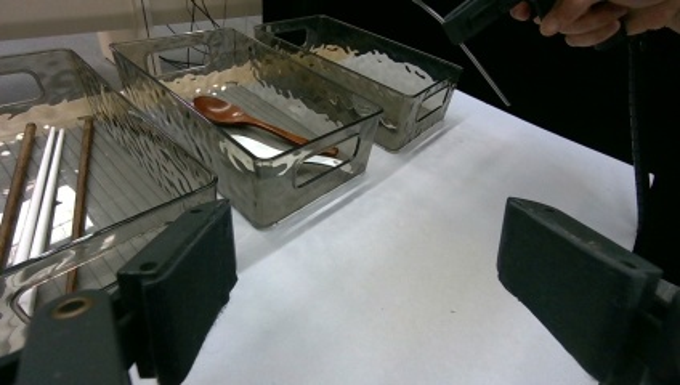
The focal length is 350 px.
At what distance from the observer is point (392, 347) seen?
24.2 centimetres

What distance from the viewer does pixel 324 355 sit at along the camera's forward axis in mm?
230

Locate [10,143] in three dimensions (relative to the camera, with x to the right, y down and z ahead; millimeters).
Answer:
(-318, -48, 334)

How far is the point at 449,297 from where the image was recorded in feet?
0.922

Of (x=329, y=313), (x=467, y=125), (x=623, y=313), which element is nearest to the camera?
(x=623, y=313)

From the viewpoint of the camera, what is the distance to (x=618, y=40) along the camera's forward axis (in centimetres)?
29.7

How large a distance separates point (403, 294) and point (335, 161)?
147 mm

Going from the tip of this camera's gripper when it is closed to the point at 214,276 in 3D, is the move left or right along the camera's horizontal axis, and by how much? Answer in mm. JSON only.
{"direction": "left", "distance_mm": 41}

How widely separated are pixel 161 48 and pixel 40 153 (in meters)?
0.168

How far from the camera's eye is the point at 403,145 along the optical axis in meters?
0.431

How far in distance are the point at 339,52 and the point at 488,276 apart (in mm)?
443

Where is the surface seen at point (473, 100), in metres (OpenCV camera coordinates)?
(0.229, -0.159, 0.594)

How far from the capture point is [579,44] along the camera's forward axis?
0.307m

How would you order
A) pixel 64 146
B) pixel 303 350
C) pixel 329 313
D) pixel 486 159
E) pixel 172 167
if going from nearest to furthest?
1. pixel 303 350
2. pixel 329 313
3. pixel 172 167
4. pixel 64 146
5. pixel 486 159

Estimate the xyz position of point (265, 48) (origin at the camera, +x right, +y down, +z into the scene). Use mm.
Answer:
(-93, -179, 432)

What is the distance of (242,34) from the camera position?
44.8 cm

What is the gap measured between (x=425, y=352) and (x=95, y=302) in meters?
0.228

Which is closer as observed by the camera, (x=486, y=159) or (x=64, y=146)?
(x=64, y=146)

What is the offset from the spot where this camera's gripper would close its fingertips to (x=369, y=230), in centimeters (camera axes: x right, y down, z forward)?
(1.8, 2.7, 21.0)

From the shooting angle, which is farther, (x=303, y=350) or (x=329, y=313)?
(x=329, y=313)

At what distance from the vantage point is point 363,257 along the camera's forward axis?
0.298 m

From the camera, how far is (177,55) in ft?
1.389

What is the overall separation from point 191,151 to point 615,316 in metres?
0.331

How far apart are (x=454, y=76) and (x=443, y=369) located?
0.381 m

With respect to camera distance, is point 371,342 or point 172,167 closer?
point 371,342

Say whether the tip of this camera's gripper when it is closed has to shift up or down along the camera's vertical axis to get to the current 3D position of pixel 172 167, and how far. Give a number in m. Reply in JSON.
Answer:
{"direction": "up", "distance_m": 0.028}

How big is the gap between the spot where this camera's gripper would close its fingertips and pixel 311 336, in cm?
15.7
